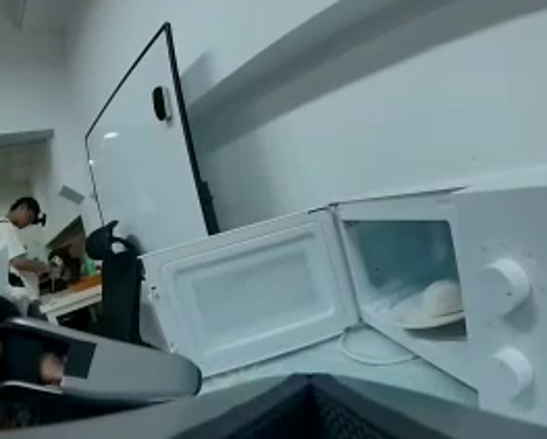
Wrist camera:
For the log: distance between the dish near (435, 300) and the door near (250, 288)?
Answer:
12.4 in
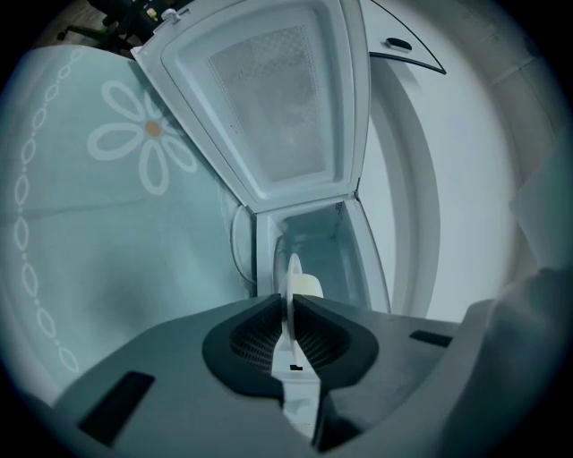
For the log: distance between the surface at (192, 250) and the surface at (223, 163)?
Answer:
5.6 in
